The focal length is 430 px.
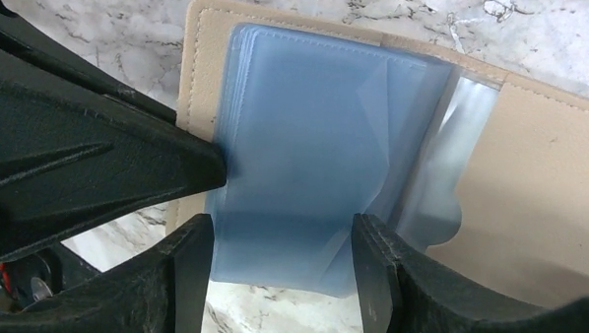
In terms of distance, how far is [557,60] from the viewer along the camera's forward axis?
0.120 m

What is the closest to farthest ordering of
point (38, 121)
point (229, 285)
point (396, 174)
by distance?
point (38, 121) → point (396, 174) → point (229, 285)

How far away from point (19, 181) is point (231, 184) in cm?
6.2

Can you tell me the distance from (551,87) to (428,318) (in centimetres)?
9.0

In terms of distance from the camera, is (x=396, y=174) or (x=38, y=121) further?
(x=396, y=174)

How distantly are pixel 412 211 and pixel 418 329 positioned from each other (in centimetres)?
8.5

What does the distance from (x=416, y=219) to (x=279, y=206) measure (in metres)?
0.052

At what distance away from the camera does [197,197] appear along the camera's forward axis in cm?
15.1

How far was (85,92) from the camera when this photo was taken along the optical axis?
0.121 m

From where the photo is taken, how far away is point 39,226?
0.132 meters

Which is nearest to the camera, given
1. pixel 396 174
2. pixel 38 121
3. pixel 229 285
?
pixel 38 121

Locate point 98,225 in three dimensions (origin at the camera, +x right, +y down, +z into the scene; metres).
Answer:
(-0.062, 0.019, 0.135)

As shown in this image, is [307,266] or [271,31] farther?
[307,266]

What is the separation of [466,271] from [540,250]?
0.026 metres

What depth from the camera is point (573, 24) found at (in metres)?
0.116

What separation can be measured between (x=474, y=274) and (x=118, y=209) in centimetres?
12.4

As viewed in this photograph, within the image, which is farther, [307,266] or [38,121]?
[307,266]

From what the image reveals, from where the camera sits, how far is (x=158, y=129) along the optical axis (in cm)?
12.7

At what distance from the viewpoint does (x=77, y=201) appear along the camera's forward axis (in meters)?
0.133

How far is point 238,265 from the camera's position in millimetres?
153

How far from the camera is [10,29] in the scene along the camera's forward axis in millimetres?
122

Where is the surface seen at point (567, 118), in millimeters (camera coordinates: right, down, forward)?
(80, -14, 123)

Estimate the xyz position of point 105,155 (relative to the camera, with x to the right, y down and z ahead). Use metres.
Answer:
(-0.056, -0.003, 0.127)
